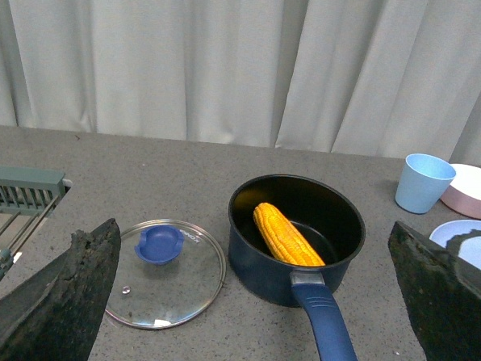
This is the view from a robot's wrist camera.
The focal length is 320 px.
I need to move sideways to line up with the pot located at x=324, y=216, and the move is 139 millimetres right.
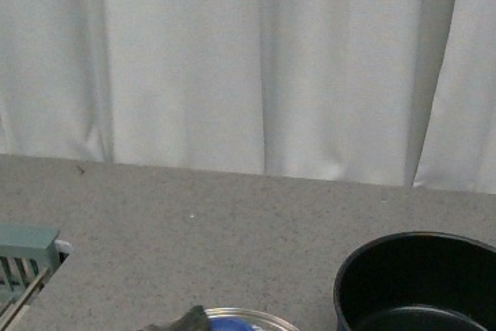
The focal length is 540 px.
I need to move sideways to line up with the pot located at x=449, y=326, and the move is 98 millimetres right.
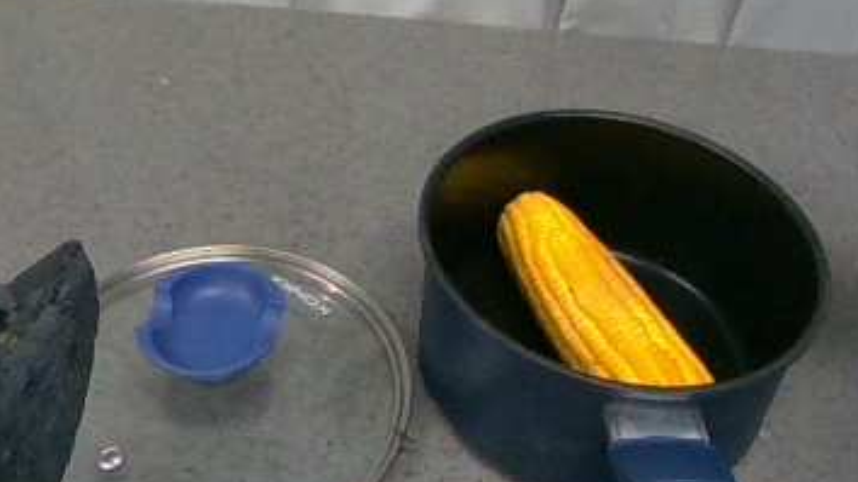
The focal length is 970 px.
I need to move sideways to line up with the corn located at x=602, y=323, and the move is 70 millimetres right.
